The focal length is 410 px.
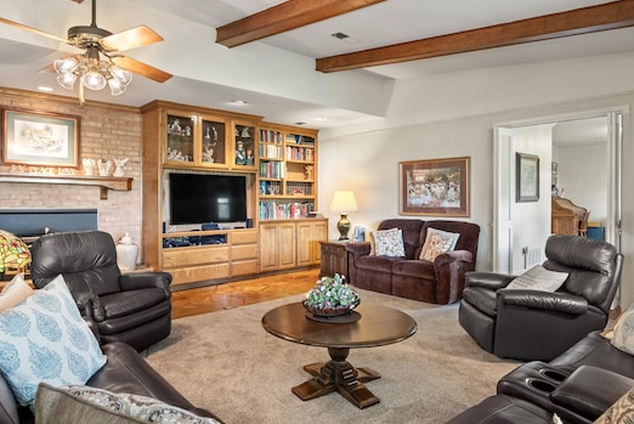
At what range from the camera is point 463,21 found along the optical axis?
153 inches

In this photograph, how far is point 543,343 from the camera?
10.2 feet

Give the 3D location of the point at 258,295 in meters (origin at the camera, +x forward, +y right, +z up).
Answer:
(5.25, -0.76, -1.07)

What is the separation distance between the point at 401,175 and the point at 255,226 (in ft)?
7.82

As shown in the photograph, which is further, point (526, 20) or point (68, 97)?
point (68, 97)

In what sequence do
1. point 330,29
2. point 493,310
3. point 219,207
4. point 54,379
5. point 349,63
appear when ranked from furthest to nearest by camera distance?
point 219,207, point 349,63, point 330,29, point 493,310, point 54,379

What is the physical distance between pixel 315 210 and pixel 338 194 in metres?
1.01

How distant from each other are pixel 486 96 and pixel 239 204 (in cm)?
376

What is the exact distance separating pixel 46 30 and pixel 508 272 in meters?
5.71

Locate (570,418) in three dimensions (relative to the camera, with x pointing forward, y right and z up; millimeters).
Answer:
(1511, 877, -717)

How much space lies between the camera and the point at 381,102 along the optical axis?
21.2 feet

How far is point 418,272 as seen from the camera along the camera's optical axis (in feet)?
16.7

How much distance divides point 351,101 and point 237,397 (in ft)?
14.7

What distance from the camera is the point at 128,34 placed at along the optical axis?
2.55 m

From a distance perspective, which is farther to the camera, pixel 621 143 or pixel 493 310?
pixel 621 143

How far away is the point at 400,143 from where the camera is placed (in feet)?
21.2

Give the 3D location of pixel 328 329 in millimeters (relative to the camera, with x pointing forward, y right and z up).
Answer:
(2545, 66, -718)

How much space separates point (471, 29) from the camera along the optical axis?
4094 mm

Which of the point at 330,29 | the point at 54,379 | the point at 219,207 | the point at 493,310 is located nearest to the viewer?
the point at 54,379

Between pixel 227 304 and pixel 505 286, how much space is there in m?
2.94

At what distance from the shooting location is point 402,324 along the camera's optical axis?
2.66m

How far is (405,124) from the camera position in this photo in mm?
6348

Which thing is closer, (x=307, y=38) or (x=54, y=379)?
(x=54, y=379)
